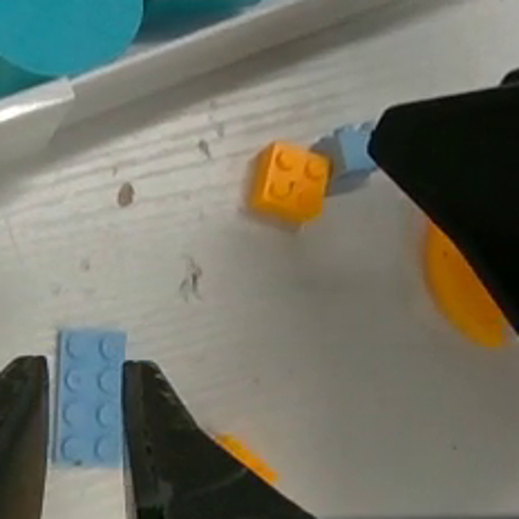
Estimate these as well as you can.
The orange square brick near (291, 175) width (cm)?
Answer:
I'd put it at 1.8 cm.
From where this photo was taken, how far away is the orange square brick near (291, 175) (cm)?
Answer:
I'd estimate 21.6 cm.
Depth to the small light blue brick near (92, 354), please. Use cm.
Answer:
The camera is 20.8 cm from the small light blue brick near (92, 354).
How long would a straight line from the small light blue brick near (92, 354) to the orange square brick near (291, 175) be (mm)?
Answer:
Close to 66 mm.
